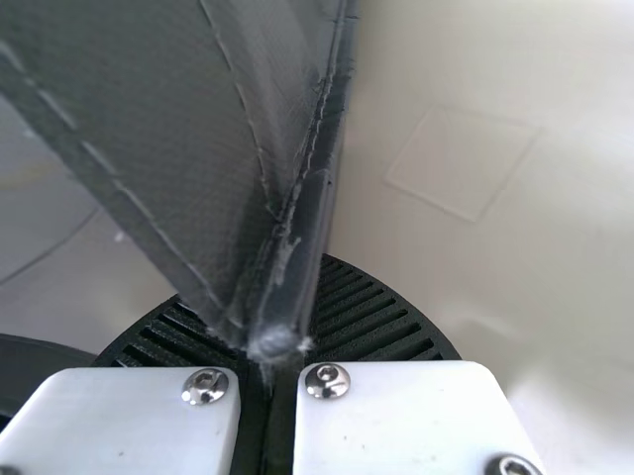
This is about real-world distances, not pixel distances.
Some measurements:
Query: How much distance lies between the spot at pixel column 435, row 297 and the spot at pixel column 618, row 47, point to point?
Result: 134 mm.
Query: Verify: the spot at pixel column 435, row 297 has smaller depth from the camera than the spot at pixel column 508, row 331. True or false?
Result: False.
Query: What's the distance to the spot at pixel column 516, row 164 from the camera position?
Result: 176 mm.
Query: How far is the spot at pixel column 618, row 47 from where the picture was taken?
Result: 167 mm.
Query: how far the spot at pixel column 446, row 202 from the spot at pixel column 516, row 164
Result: 35 mm.
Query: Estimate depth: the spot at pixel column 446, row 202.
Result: 191 mm.
